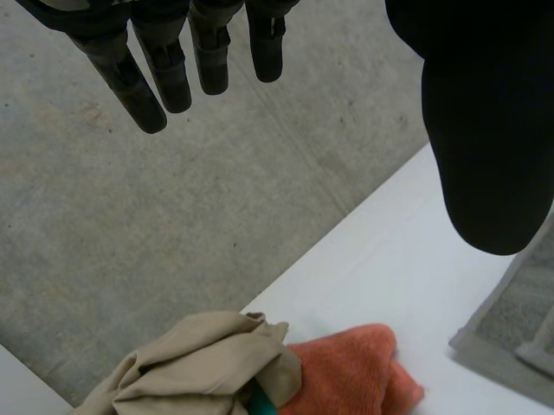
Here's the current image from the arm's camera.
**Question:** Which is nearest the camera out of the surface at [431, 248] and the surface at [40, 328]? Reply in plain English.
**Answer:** Comparing how far the surface at [431, 248] and the surface at [40, 328] are from the camera, the nearer is the surface at [431, 248].

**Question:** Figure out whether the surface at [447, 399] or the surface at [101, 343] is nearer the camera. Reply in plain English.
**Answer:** Comparing the surface at [101, 343] and the surface at [447, 399], the smaller distance from the camera belongs to the surface at [447, 399].

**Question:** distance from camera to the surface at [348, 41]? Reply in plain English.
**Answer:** The camera is separated from the surface at [348, 41] by 65.2 cm.

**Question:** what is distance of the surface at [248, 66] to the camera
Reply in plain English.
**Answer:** The z-distance from the camera to the surface at [248, 66] is 60.0 cm.

